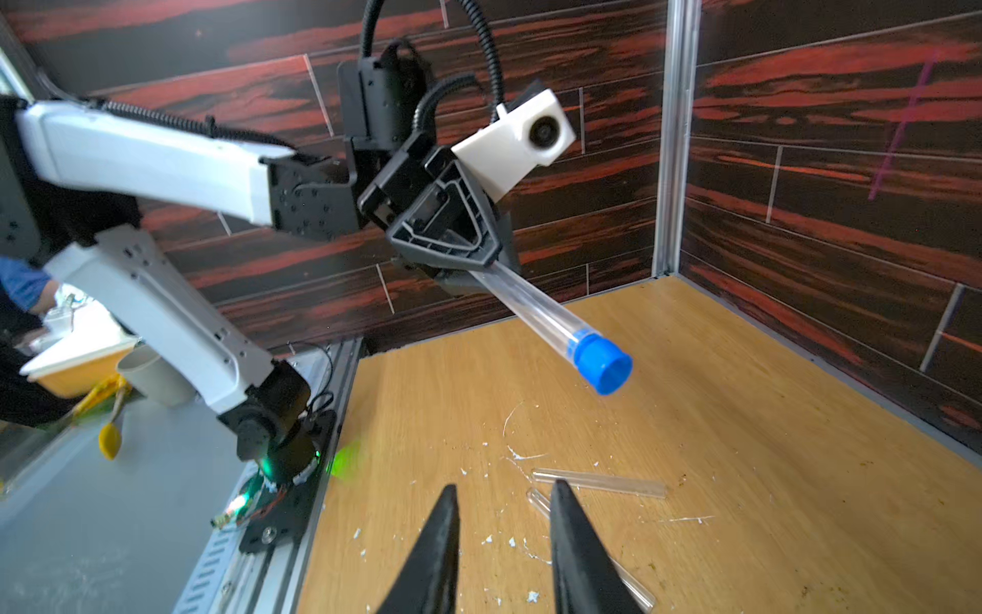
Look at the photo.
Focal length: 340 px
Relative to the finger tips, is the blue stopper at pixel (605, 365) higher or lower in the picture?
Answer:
higher
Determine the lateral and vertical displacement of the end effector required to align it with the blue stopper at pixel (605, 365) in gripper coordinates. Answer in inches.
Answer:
right 1.4 in and up 0.8 in
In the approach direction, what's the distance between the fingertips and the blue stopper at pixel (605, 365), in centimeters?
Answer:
3.1 cm
